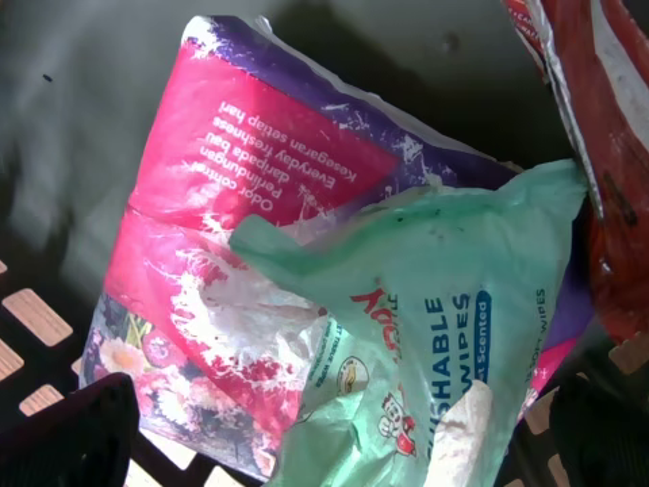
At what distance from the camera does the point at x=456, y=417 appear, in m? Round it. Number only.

0.09

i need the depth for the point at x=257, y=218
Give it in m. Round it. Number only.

0.11

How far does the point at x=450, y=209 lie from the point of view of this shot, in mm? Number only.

100

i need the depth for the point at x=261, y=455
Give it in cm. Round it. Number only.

15

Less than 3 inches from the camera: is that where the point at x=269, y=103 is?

nope

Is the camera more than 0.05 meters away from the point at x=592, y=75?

yep

